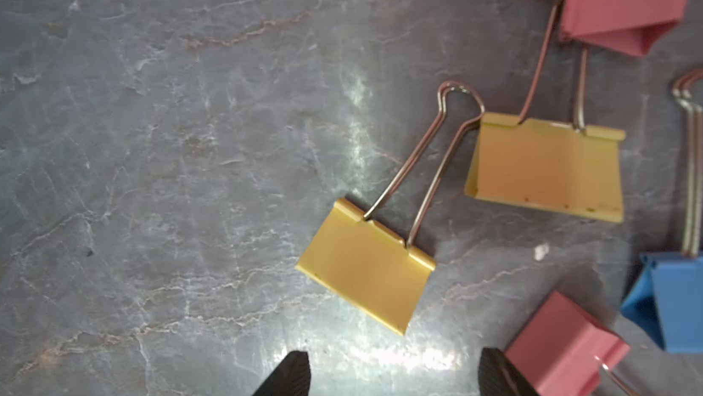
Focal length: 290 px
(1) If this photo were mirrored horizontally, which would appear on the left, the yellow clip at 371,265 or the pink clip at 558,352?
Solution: The pink clip
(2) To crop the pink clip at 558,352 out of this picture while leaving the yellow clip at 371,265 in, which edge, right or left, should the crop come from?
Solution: Right
